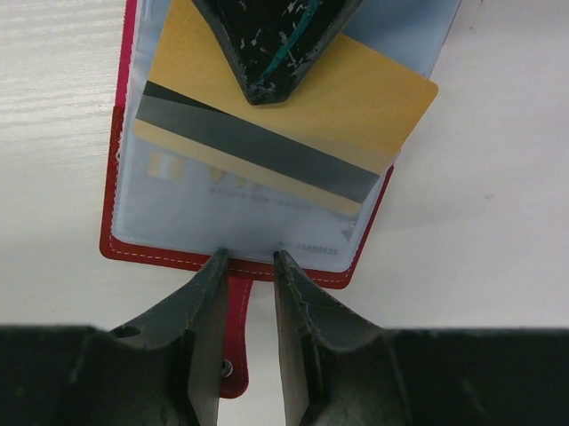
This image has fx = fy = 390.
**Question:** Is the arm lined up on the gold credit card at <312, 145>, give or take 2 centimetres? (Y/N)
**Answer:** N.

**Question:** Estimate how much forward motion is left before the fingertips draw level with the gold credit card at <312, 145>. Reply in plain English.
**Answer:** Projected onto the approach axis, the distance from the fingertips to the gold credit card at <312, 145> comes to 1.8 centimetres.

